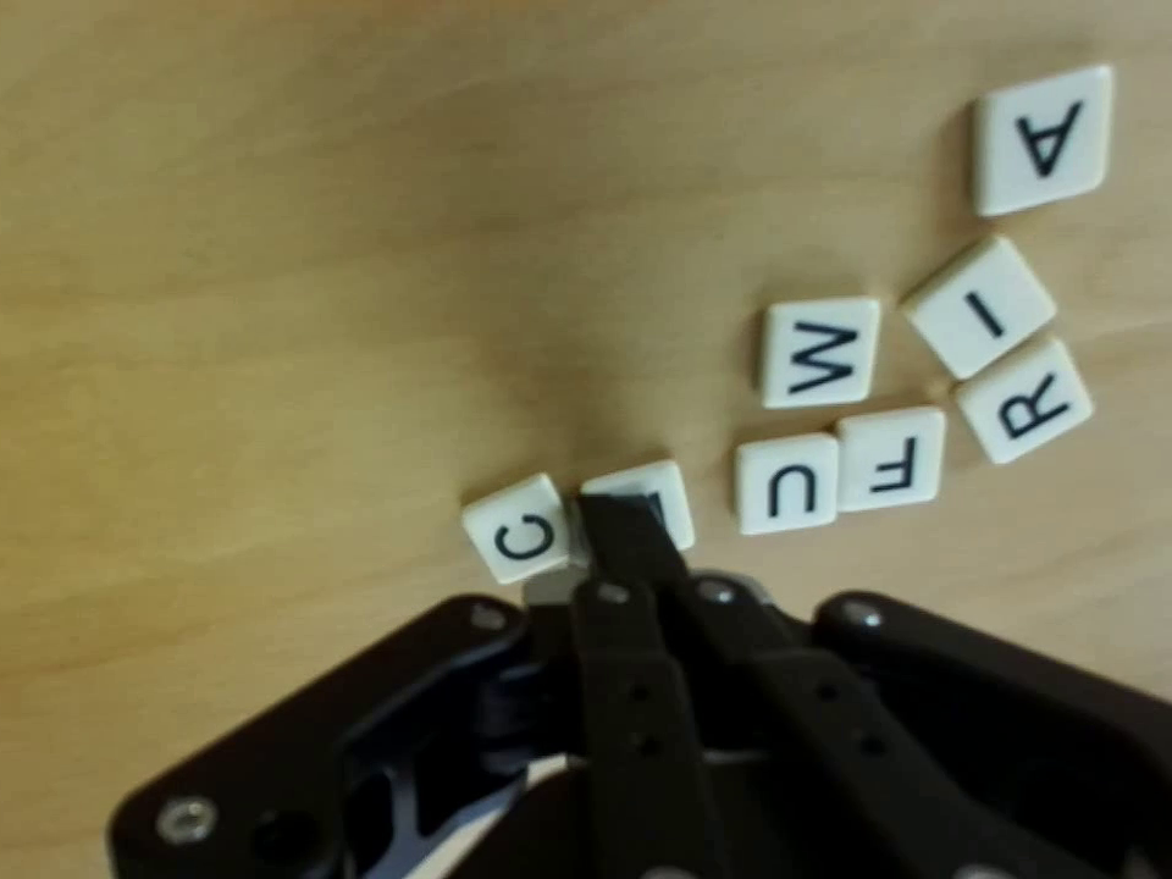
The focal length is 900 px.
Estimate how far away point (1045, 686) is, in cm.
10.5
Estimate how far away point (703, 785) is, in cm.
8.2
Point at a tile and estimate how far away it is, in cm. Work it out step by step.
Location: (1044, 120)
Opposite edges: (1030, 82), (1059, 199)
Apparent size = sqrt((1059 - 1030)**2 + (199 - 82)**2) = 121 px
True size ~ 1.9 cm
Distance from the camera = focal length * true size / apparent size = 900 * 1.9 / 121 = 14.1 cm
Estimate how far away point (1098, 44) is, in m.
0.14
